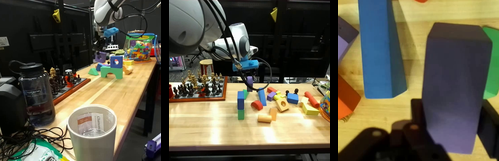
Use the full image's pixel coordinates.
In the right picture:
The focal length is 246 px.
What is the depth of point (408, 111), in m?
0.388
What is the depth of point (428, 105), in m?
0.152
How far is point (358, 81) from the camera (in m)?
0.378
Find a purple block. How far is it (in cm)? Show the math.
Position in the image: (456, 74)
Edge pixels: (422, 85), (483, 91)
Size in pixels = sqrt((483 - 422)**2 + (91 - 85)**2) = 61 px
True size ~ 3.6 cm
Depth = focal length * true size / size in pixels = 246 * 3.6 / 61 = 14.5 cm
